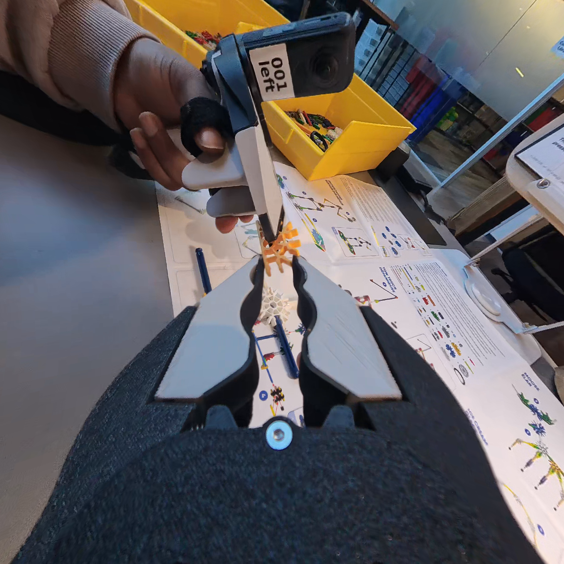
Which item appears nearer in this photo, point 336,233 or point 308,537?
point 308,537

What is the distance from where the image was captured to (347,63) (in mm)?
180

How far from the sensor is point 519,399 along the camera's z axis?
0.292m

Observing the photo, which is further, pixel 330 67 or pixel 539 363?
pixel 539 363

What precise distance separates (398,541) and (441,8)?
5875 mm

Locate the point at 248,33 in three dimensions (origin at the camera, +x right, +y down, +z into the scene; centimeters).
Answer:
(-2.6, -19.4, 18.5)

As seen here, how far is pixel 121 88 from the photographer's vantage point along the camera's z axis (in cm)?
17.8

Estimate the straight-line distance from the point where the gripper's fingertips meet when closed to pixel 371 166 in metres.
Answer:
0.473

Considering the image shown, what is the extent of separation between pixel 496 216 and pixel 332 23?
203.8cm

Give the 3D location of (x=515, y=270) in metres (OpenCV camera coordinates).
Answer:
(1.495, -0.076, 1.512)

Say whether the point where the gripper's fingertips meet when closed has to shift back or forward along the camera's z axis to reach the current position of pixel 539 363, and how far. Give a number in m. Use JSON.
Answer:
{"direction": "forward", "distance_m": 0.238}

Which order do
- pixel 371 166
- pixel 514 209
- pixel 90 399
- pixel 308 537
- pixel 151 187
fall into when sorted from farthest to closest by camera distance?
pixel 514 209 > pixel 371 166 > pixel 151 187 > pixel 90 399 > pixel 308 537

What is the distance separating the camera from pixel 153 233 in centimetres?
20.7

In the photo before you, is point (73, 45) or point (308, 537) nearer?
point (308, 537)

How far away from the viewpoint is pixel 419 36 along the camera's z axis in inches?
149.92

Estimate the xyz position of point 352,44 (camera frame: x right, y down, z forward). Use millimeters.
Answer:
(52, -173, 172)

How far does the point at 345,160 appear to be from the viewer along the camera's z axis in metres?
0.396

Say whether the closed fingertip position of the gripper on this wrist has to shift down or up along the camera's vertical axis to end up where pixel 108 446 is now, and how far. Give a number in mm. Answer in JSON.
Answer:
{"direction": "down", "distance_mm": 51}

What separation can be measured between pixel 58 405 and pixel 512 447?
0.399 m

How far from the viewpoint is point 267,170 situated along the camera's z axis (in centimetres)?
13.8

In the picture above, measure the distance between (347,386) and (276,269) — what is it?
0.616ft

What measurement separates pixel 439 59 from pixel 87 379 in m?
5.484

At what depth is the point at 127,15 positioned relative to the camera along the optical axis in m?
0.193

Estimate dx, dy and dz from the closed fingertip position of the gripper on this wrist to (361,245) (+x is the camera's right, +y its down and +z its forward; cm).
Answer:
(11.5, -3.9, 18.8)

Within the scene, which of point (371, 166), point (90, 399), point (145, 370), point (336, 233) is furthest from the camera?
point (371, 166)

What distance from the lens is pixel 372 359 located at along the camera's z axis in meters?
0.073

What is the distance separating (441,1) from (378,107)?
5326 mm
